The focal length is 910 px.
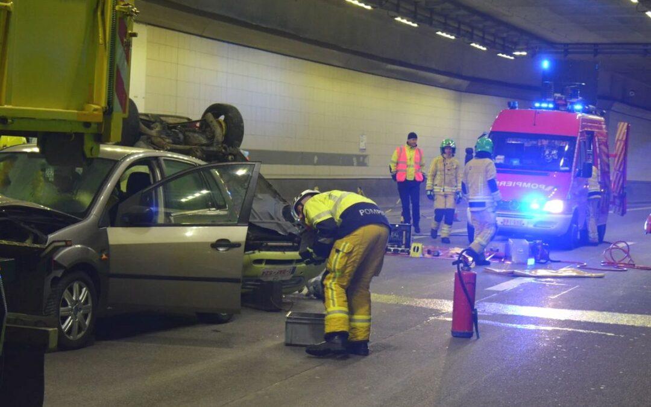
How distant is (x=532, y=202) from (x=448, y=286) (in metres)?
5.04

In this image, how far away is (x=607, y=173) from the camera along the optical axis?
19.2 m

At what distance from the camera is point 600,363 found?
760 centimetres

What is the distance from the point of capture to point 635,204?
3978cm

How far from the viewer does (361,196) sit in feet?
26.4

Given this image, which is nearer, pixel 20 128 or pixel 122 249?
pixel 20 128

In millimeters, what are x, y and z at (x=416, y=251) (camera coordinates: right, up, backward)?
(1516, -796, -15133)

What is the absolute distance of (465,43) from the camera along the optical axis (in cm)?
2930

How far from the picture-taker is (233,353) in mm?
7727

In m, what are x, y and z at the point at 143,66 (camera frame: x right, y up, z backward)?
(-3.84, 2.90, -19.08)

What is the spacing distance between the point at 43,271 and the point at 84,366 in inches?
92.5

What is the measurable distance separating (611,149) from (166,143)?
3596 centimetres

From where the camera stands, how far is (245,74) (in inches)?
883

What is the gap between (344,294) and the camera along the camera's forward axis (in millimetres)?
7668

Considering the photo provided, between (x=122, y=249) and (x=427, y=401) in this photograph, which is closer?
(x=427, y=401)

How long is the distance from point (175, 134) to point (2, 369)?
24.5ft

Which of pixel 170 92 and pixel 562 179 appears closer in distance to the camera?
pixel 562 179

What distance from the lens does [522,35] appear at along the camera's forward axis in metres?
31.5

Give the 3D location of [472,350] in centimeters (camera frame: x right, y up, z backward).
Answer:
(130, -130, -804)

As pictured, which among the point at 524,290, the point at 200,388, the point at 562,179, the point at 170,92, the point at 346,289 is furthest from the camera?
the point at 170,92

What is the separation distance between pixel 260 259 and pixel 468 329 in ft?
6.88

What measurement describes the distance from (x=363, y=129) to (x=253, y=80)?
21.0 feet

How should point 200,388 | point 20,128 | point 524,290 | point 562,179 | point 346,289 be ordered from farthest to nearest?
point 562,179, point 524,290, point 346,289, point 200,388, point 20,128
